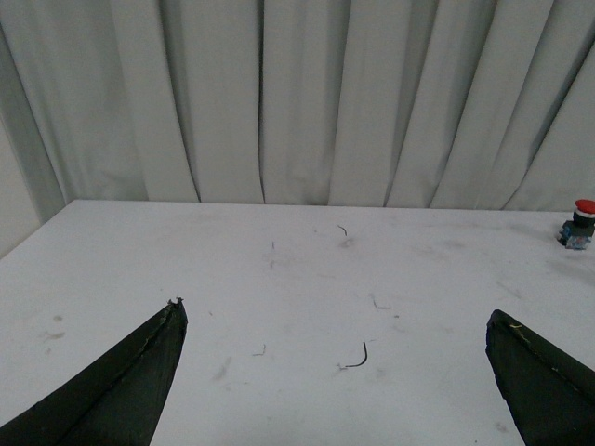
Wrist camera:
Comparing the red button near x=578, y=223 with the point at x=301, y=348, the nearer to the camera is the point at x=301, y=348.
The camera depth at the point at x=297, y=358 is 40.2 centimeters.
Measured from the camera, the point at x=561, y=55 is 53.4 centimeters away.
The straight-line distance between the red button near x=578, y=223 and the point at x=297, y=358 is 50.3 centimeters.
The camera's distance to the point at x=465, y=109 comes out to 57.7 centimeters.
